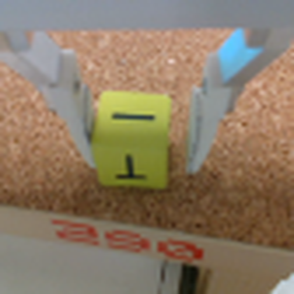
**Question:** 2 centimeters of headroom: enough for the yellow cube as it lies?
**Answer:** no

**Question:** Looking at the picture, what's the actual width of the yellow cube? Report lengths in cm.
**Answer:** about 3.2 centimeters

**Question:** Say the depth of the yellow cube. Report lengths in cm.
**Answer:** about 16.3 centimeters

